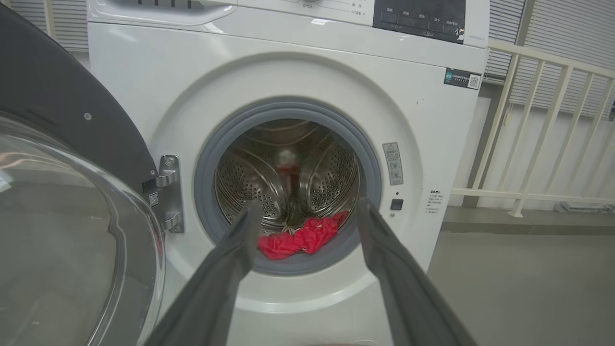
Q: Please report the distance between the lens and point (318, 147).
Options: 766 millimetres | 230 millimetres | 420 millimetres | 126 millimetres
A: 766 millimetres
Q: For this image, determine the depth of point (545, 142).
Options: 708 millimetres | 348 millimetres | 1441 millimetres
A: 1441 millimetres
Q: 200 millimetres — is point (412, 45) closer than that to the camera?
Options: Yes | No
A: No
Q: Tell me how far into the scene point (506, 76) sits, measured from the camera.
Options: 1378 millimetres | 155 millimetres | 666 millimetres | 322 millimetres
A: 1378 millimetres
